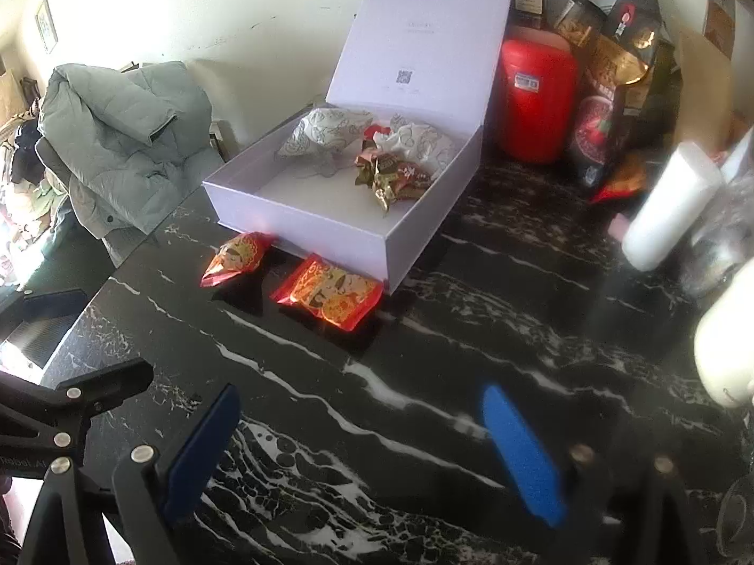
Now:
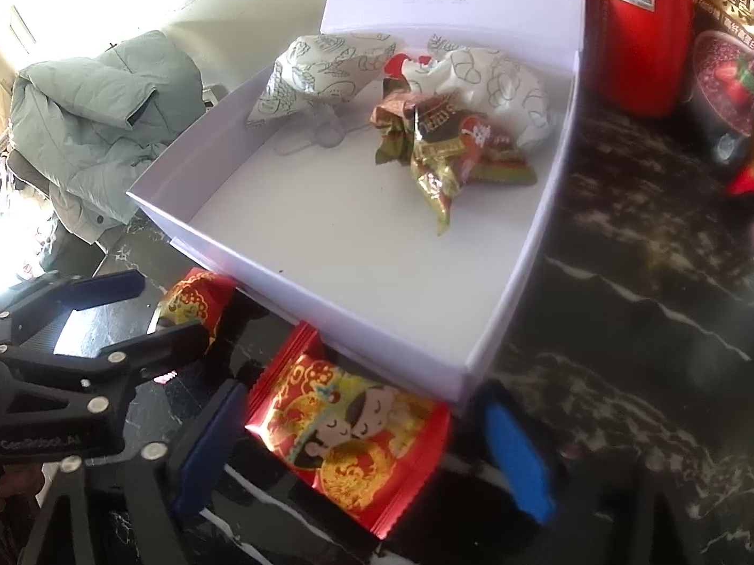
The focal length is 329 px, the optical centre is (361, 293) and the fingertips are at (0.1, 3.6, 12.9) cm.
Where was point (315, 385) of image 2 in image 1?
[322, 271]
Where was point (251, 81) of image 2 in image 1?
[282, 129]
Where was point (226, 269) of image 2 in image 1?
[271, 226]
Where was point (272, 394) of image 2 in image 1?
[297, 280]
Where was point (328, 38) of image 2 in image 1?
[334, 111]
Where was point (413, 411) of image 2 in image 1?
[367, 284]
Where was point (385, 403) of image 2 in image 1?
[354, 280]
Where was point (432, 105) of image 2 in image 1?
[385, 157]
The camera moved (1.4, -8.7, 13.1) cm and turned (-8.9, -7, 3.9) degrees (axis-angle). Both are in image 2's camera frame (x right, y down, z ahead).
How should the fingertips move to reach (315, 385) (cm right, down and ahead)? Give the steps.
Match in image 1: (322, 271)
Lens distortion: small
Corrected for the turn = (322, 271) rotated by (8.9, 7, -3.9) degrees = (359, 220)
Parallax in y = 220 - 385 = -165 px
Pixels from centre = 220 - 293 = -73 px
Depth = (focal length × move down - pixels from centre × move ahead) / parallax = (329 × (-8.7) - (-73) × 13.1) / (-165) = (-2862.3 - (-956.3)) / (-165) = -1906 / (-165) = 11.6 cm
Right of the camera = (x - centre x) × depth / focal length = (315 - 361) × 11.6 / 329 = -1.6 cm
Down from the camera = (y - centre y) × depth / focal length = (385 - 293) × 11.6 / 329 = 3.2 cm
From the fingertips = (right, down, depth) - fingertips = (-1.6, 3.2, 11.6) - (0.1, 3.6, 12.9) = (-1.7, -0.4, -1.3) cm
Between the fingers? yes
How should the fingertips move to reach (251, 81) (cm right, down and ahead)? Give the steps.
Match in image 1: (282, 129)
Lens distortion: too large to triangulate
Depth ≈ 20.6 cm
Right of the camera ≈ -8.6 cm
Down from the camera ≈ -16.5 cm
From the fingertips = (right, down, depth) - fingertips = (-8.6, -16.5, 20.6) - (0.1, 3.6, 12.9) = (-8.7, -20.1, 7.7) cm
Between the fingers? no
